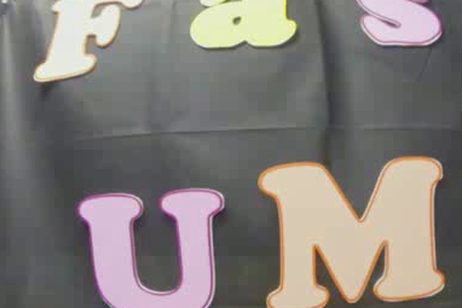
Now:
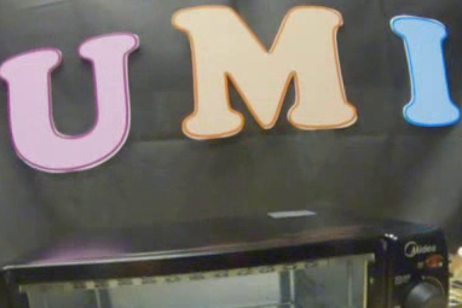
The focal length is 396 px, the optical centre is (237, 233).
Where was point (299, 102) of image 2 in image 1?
[387, 273]
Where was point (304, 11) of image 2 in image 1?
[402, 163]
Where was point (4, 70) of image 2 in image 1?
[84, 210]
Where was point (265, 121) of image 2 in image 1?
[351, 296]
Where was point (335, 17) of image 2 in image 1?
[435, 168]
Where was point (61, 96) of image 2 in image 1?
[144, 248]
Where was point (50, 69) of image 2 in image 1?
[131, 218]
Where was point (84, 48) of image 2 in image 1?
[165, 202]
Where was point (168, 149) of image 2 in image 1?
out of view
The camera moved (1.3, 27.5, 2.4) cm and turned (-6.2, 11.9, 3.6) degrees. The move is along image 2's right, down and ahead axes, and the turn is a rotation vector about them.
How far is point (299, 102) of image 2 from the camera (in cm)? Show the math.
Same point in image 1: (387, 273)
Lens distortion: too large to triangulate
Depth ≈ 71.8 cm
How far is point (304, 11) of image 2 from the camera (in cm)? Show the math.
Same point in image 1: (402, 163)
Lens distortion: too large to triangulate
Depth ≈ 69.0 cm
